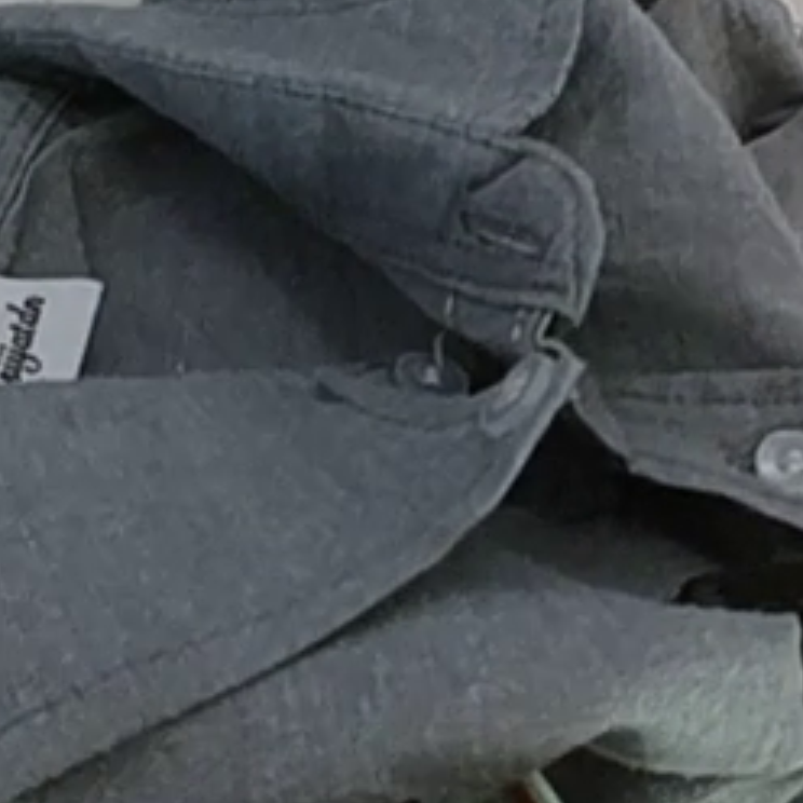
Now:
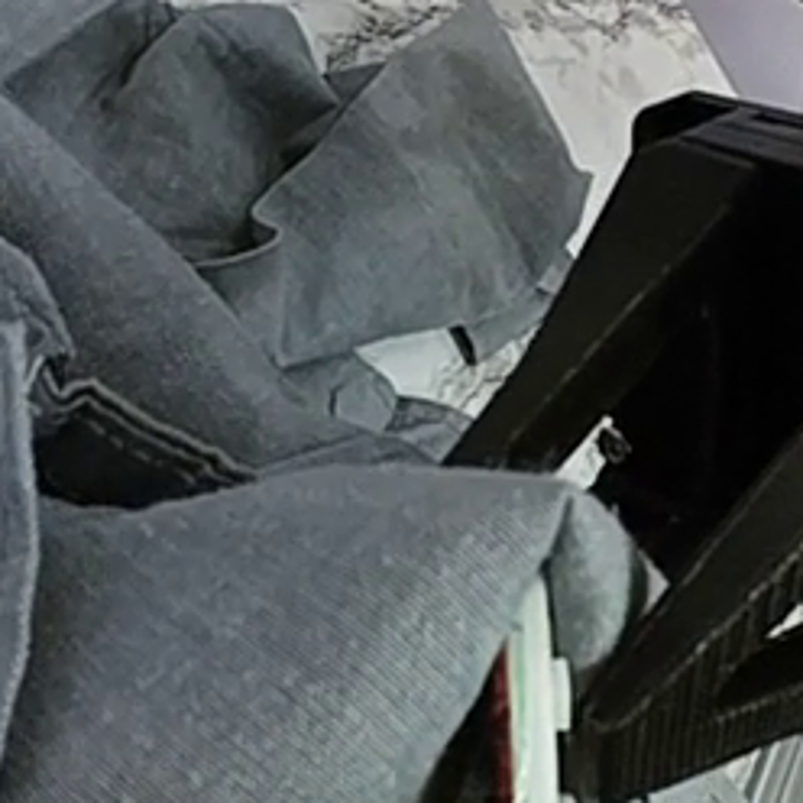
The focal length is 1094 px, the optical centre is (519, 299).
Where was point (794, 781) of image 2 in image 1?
out of view
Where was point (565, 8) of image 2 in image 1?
out of view
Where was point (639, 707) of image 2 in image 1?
moved
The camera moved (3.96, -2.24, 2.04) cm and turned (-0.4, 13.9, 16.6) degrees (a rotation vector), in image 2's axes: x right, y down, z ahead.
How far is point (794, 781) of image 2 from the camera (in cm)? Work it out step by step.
In image 1: out of view, so can't triangulate
Depth ≈ 43.3 cm
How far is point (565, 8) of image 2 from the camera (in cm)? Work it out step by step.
In image 1: out of view, so can't triangulate
Depth ≈ 53.9 cm
